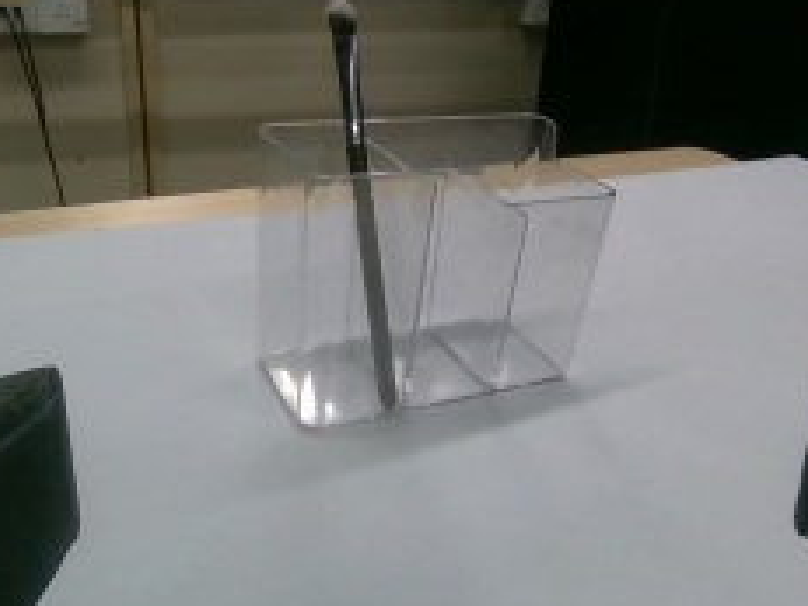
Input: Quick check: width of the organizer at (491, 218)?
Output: About 0.130 m across.
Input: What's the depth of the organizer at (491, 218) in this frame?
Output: Around 0.267 m.
